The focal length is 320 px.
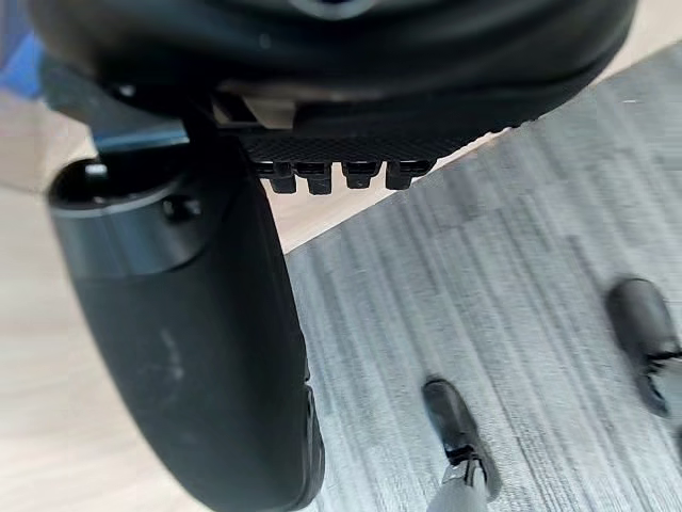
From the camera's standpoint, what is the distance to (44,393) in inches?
12.55

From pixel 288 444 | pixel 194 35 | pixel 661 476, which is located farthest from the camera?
pixel 661 476

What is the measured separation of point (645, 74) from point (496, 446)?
63.9 cm

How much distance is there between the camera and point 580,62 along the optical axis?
0.166 feet

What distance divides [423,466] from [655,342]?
41.7cm

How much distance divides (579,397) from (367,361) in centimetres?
35.6

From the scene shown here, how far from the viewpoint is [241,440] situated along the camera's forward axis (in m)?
0.066

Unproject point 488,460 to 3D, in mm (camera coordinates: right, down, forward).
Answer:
(241, 341, 545)

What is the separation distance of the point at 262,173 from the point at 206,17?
5.8 cm

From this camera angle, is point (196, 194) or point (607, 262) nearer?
point (196, 194)

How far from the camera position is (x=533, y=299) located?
0.535 m

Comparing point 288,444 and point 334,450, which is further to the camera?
point 334,450

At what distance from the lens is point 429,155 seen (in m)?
0.075

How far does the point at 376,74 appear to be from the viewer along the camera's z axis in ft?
0.151

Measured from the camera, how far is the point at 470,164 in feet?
1.972

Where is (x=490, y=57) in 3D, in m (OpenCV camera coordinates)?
(0.020, -0.028, 0.045)

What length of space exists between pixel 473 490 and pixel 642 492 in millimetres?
249

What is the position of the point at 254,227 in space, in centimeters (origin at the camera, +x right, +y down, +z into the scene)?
(-1.7, -0.6, 5.9)

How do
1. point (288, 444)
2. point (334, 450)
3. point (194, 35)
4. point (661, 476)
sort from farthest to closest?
point (334, 450)
point (661, 476)
point (288, 444)
point (194, 35)

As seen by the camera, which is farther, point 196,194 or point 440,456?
point 440,456

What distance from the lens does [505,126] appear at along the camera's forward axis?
0.211 ft

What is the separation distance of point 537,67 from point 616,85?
2.151ft

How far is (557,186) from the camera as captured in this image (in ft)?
1.751
